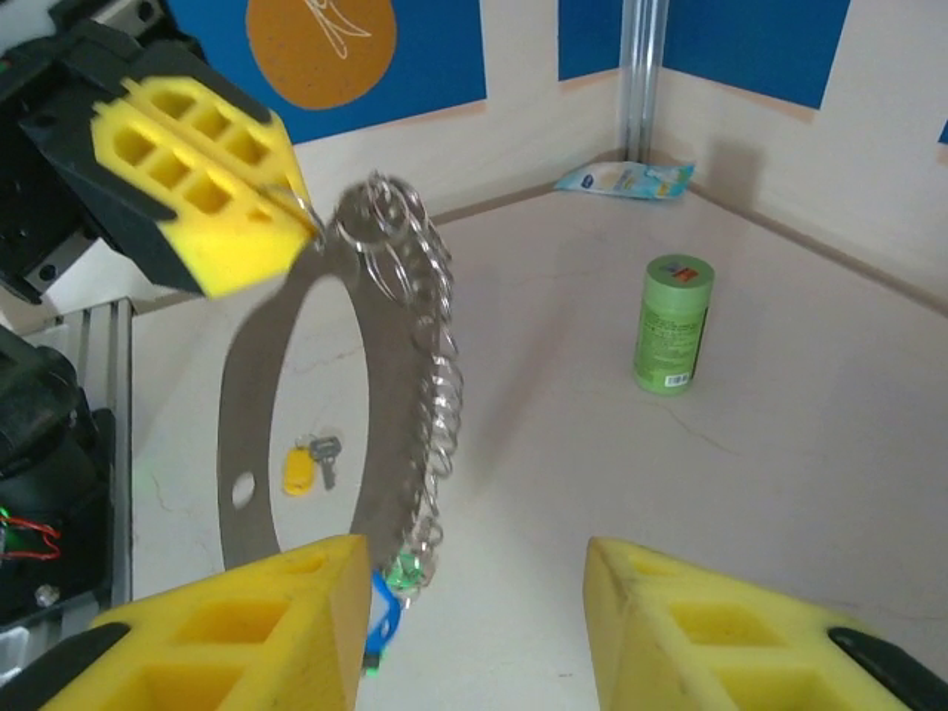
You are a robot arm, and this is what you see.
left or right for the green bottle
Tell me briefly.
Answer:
My answer: right.
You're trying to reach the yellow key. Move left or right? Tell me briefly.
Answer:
Should be left.
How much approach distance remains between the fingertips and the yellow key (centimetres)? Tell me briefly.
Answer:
29 cm or so.
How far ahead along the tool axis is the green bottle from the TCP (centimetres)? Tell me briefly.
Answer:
33 cm along the approach axis.
